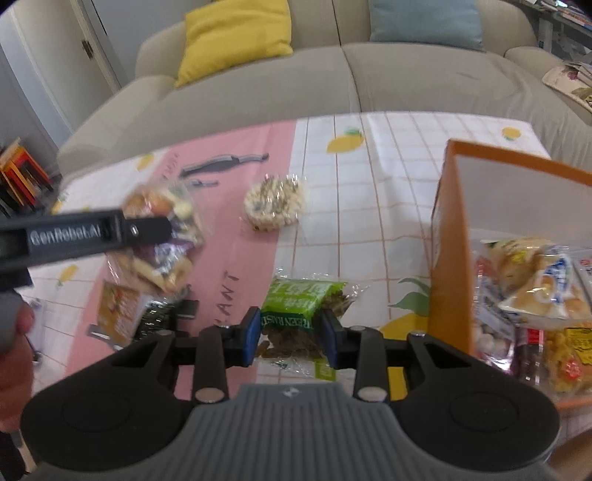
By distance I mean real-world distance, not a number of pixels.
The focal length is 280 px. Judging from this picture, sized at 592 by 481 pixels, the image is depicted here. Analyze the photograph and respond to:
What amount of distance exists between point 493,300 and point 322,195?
23.6 centimetres

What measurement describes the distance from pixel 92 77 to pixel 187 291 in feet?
9.712

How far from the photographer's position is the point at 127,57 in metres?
1.075

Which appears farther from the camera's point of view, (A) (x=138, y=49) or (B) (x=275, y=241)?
(A) (x=138, y=49)

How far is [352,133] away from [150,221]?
376mm

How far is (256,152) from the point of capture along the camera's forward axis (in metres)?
0.440

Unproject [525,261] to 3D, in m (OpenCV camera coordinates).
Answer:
(0.187, 0.009, 0.163)

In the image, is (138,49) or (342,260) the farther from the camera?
(138,49)

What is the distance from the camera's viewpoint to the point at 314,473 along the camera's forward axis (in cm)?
3.3

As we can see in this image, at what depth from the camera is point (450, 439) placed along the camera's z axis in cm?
3.9

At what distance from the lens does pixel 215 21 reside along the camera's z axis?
0.740 meters

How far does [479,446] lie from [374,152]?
0.398 metres

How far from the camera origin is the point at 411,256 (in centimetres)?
26.6

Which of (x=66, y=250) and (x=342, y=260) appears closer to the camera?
(x=66, y=250)

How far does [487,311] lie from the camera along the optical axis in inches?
7.06

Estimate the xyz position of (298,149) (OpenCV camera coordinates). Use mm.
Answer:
(10, -160, 421)

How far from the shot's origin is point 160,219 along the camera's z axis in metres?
0.150

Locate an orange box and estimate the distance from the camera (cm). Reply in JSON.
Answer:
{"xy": [450, 237], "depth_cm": 18.2}

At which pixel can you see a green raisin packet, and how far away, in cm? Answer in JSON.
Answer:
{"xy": [300, 307], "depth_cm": 13.3}
